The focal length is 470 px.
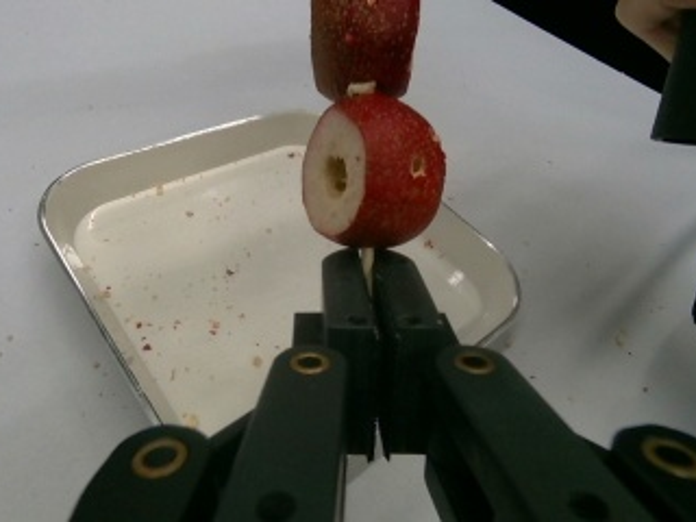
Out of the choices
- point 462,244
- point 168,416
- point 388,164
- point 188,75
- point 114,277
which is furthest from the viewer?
point 188,75

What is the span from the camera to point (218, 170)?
22.3 centimetres

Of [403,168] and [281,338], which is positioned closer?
[403,168]

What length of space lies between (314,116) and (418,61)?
15.9cm

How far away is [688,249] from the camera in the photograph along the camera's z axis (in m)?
0.28

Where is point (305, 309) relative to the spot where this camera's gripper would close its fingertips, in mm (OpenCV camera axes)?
(-19, 12, 69)

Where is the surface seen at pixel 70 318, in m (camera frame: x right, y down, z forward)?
(-0.097, 0.020, 0.158)

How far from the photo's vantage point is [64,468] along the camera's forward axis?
128mm

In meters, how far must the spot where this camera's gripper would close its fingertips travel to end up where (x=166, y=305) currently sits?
0.09

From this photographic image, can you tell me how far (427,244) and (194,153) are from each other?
0.380ft

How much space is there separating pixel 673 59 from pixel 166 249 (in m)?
0.18

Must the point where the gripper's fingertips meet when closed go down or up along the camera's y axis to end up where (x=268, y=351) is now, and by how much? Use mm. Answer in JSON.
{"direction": "down", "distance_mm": 26}

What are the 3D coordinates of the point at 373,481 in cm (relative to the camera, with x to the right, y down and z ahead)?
(0.8, 6.9, 14.8)

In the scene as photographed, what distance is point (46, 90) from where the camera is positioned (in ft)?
0.78

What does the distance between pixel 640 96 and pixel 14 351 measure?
478 millimetres

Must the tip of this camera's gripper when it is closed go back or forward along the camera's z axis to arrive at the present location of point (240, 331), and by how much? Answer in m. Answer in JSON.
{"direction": "forward", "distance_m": 0.055}

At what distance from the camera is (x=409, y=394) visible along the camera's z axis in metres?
0.07

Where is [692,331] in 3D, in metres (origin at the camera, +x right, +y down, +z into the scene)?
(0.160, 0.033, 0.230)

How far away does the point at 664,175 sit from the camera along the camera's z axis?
328mm

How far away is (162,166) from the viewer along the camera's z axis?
0.20 m

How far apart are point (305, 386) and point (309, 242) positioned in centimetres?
14.4

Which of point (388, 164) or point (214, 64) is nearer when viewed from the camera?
point (388, 164)

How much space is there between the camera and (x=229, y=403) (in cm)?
15.0

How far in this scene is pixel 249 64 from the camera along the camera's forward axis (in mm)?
304

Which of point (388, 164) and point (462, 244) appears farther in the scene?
point (462, 244)

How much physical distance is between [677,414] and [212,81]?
28.5cm

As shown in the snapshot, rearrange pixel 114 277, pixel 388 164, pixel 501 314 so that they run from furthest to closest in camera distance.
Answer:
pixel 501 314, pixel 114 277, pixel 388 164
